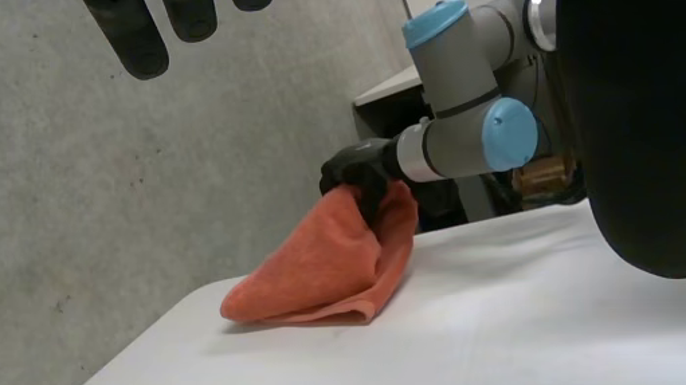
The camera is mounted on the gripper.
how long the towel at (337, 271) in real life
Report lengths in millimeters.
~213 mm

How far is the towel at (337, 271) from me, looking through this camera? Report lengths in millimeters.
~581 mm

